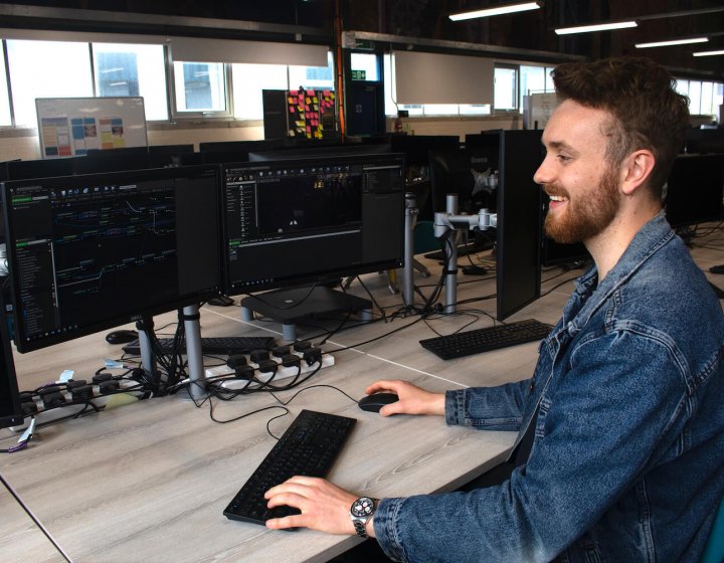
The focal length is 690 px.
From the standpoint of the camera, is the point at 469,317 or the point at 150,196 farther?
the point at 469,317

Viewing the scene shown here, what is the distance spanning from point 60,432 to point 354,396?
66 cm

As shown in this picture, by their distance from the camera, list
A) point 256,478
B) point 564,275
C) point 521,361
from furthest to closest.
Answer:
1. point 564,275
2. point 521,361
3. point 256,478

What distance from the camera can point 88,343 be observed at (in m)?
2.12

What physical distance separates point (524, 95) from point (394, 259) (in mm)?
10143

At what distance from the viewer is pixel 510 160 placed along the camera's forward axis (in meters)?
1.89

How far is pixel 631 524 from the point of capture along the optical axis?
1036mm

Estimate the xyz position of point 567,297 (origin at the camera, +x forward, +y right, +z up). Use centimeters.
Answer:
(261, 78, -6)

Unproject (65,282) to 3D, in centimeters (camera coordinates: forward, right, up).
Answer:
(144, -62, 0)

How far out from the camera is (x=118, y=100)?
6859 millimetres

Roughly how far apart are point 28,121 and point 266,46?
2756mm

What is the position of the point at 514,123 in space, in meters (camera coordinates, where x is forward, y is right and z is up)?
(11.53, 2.56, 2.66)

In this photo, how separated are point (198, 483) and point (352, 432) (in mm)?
347

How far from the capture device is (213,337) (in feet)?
6.96

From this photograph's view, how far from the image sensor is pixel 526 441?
4.22ft

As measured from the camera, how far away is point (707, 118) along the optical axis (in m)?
16.0

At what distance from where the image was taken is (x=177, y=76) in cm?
750

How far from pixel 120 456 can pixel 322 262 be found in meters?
0.90

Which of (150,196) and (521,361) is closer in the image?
(150,196)

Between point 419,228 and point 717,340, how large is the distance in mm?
2752

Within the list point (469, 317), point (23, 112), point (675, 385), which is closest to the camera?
point (675, 385)

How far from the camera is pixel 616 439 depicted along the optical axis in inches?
36.6

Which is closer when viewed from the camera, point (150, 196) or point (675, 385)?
point (675, 385)
